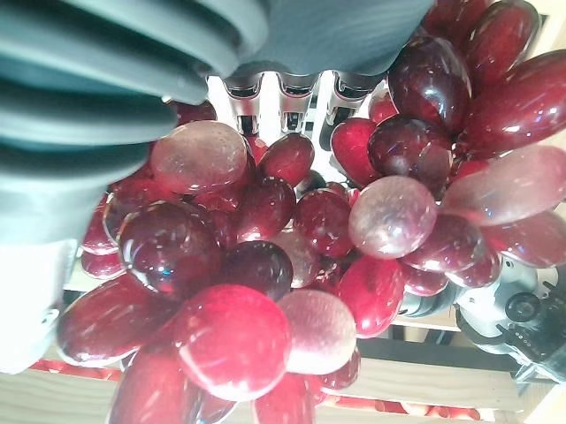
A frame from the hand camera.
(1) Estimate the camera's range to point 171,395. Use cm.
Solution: ~7cm.
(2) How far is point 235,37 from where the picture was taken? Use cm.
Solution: ~6cm.
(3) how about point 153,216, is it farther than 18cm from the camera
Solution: No.
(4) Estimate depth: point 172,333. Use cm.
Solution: ~8cm.
